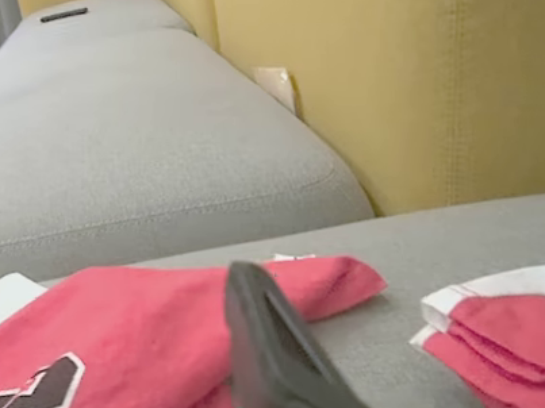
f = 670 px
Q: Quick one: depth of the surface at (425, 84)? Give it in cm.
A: The camera is 62.9 cm from the surface at (425, 84).
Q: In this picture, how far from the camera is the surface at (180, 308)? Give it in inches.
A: The camera is 12.0 in from the surface at (180, 308).
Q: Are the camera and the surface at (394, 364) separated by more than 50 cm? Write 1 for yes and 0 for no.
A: 0
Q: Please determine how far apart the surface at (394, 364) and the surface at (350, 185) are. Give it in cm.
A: About 39.2 cm apart.
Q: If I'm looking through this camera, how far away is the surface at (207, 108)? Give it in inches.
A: Maybe 33.7 in.
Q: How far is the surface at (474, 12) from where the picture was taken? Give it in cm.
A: It's 58.5 cm away.
